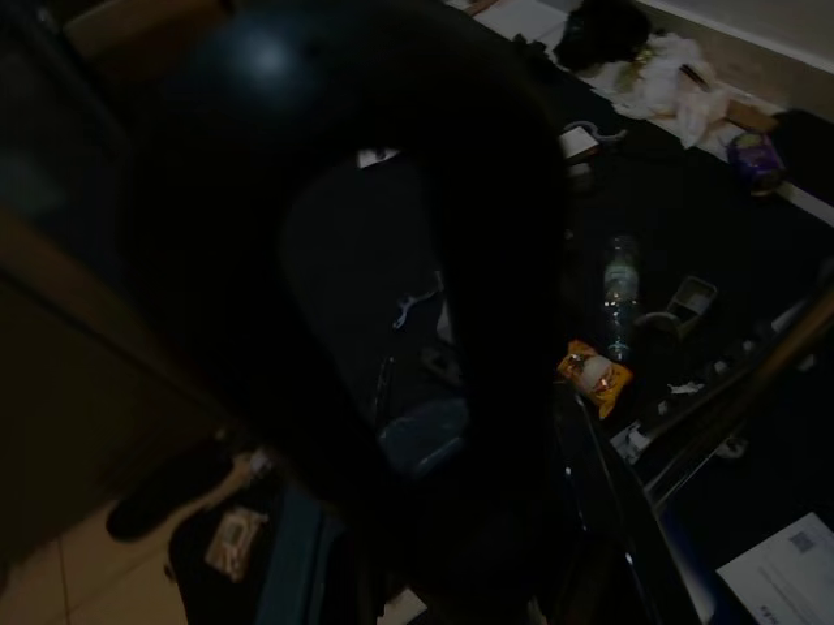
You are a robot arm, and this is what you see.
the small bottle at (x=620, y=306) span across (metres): 0.046
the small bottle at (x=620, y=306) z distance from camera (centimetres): 75.2
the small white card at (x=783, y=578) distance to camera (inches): 22.4
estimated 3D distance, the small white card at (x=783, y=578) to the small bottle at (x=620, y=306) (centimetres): 36.6
